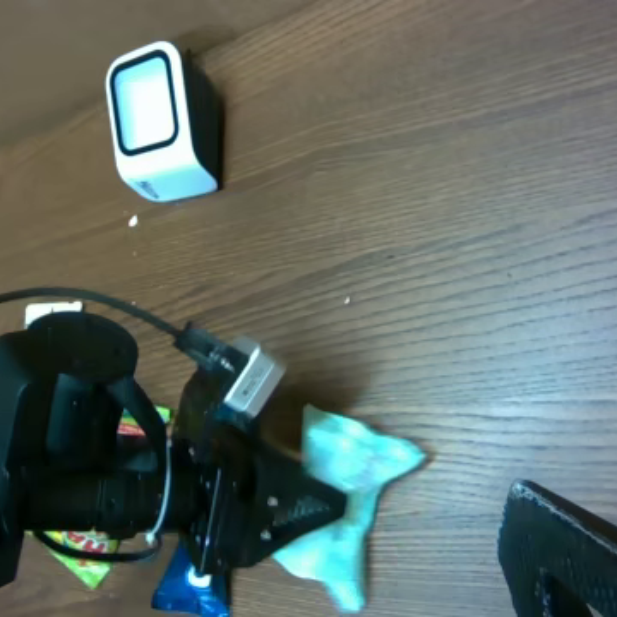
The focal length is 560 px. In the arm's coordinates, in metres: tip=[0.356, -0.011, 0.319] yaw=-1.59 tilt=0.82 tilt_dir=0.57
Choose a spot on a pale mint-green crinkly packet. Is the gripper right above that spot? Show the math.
Pale mint-green crinkly packet: at (353, 456)
Spot straight below the gripper: (484, 454)
Gap right in the picture ~ -0.085 m
Gap up in the picture ~ -0.003 m
Picture right, in the arm's axes = (cos(yaw), sin(yaw)) = (cos(-1.59), sin(-1.59)) = (-0.019, -1.000)
Picture up, in the arm's axes = (-sin(yaw), cos(yaw)) = (1.000, -0.019)
Move = gap right * picture right + gap up * picture up = -0.085 * (-0.019, -1.000) + (-0.003) * (1.000, -0.019) = (-0.001, 0.085) m
Goal = tip + move = (0.356, -0.011) + (-0.001, 0.085) = (0.355, 0.074) m
Distance to move = sqrt((-0.001)**2 + 0.085**2) = 0.085 m
Lined up (within 0.02 m)? 0.085 >= 0.02, so no
